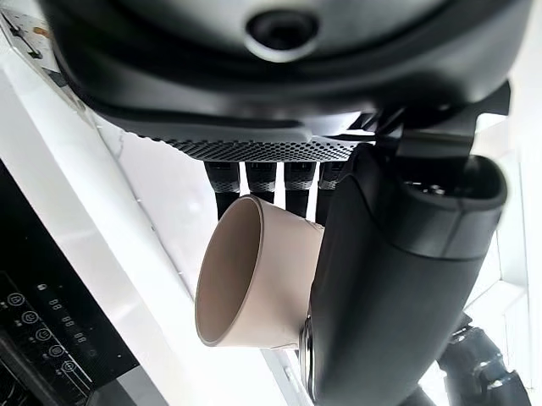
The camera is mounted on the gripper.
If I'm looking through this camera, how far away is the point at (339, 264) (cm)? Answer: About 6.8 cm
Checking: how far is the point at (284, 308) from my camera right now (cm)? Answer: About 10.8 cm
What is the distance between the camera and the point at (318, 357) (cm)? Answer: About 8.2 cm
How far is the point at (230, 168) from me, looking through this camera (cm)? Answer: About 13.4 cm
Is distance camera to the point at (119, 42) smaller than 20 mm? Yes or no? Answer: No
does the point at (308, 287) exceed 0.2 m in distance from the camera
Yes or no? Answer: No
